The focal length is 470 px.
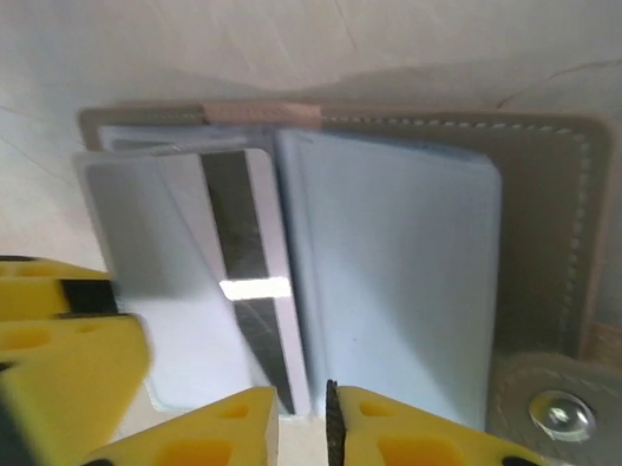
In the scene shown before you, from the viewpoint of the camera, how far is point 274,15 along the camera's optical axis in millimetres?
114

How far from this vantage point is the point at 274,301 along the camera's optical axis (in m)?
0.130

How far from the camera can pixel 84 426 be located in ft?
0.331

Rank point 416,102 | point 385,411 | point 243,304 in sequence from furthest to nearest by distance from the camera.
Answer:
point 243,304 → point 416,102 → point 385,411

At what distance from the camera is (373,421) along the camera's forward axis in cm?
7.3

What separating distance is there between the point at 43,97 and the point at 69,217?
54mm

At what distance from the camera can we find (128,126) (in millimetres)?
150

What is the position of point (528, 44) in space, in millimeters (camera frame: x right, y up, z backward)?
(40, 35, -87)

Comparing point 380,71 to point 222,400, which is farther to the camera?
point 380,71

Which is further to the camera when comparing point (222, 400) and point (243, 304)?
point (243, 304)

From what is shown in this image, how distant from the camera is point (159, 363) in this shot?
150 mm

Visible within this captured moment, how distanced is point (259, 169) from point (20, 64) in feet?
0.441

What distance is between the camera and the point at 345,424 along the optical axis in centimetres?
7.2

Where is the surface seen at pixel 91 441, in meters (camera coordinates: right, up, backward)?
(-0.050, -0.047, -0.102)

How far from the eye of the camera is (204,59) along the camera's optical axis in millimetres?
130

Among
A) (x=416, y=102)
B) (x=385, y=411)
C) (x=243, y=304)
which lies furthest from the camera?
(x=243, y=304)

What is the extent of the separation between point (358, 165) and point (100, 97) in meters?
0.110

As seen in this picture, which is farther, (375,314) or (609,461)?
(375,314)

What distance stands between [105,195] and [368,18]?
0.083 metres

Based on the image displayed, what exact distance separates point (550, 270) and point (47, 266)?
14.3 cm

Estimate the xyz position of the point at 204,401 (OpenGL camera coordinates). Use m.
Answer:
(-0.035, -0.056, -0.152)

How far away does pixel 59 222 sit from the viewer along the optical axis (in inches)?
8.49

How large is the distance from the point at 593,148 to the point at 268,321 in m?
0.090
